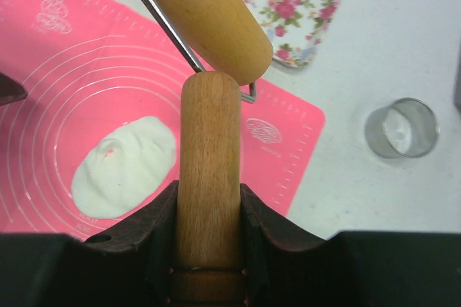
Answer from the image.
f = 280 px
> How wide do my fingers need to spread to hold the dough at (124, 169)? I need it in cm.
Approx. 7.7 cm
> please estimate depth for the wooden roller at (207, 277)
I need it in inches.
Approx. 3.7 in
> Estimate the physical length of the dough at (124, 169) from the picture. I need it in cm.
Approx. 12.7 cm
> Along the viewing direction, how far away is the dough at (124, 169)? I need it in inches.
Approx. 11.8 in
